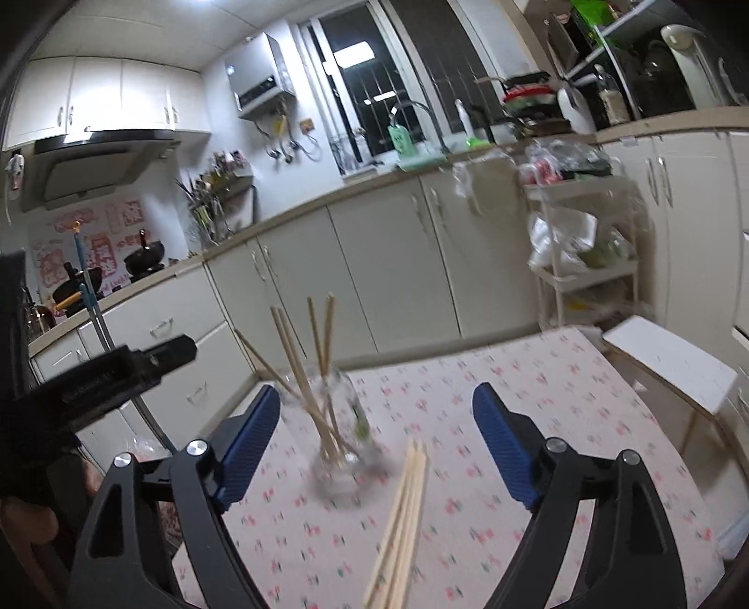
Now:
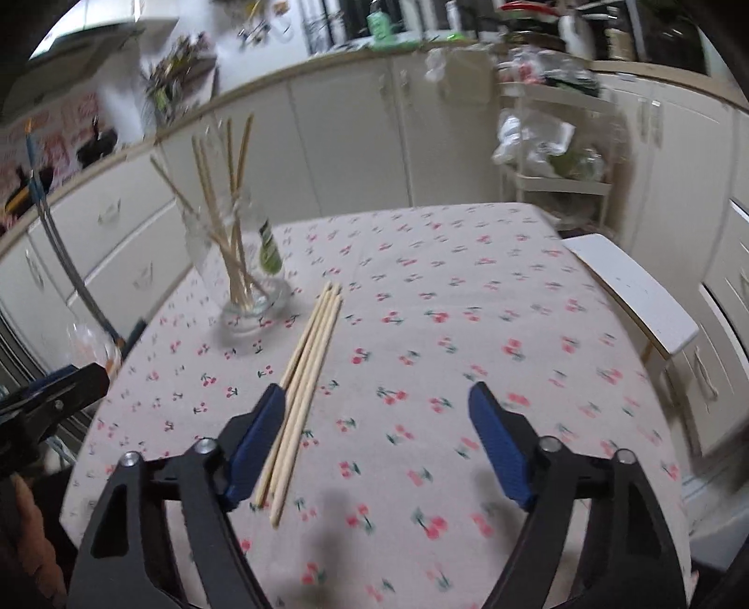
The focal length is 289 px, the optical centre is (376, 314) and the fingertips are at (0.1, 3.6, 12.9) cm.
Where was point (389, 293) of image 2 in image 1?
[469, 446]
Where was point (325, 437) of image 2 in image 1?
[431, 573]
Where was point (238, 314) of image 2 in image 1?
[329, 468]
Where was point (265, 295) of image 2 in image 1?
[356, 454]
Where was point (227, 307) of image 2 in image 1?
[317, 461]
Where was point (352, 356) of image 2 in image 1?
[445, 507]
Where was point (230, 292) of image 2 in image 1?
[319, 448]
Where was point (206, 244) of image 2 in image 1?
[293, 407]
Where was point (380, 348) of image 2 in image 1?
[468, 497]
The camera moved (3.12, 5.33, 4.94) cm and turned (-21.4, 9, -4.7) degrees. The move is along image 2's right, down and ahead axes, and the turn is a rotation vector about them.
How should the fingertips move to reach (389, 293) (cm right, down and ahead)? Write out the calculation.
Same point in image 1: (469, 446)
Lens distortion: too large to triangulate
Depth by eye ~ 26.0 cm
Right of the camera = (x - centre x) * depth / focal length = (389 - 376) * 26.0 / 289 = 1.2 cm
Down from the camera = (y - centre y) * depth / focal length = (293 - 314) * 26.0 / 289 = -1.9 cm
Offset = (right, down, depth) - fingertips = (1.2, -1.9, 26.0) - (0.1, 3.6, 12.9) = (1.1, -5.5, 13.1) cm
Is that point where the fingertips would close? no
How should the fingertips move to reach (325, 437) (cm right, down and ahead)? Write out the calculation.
Same point in image 1: (431, 573)
Lens distortion: too large to triangulate
Depth by eye ~ 16.7 cm
Right of the camera ~ -3.2 cm
Down from the camera ~ 7.7 cm
Offset = (right, down, depth) - fingertips = (-3.2, 7.7, 16.7) - (0.1, 3.6, 12.9) = (-3.3, 4.1, 3.8) cm
Is that point where the fingertips would close? no
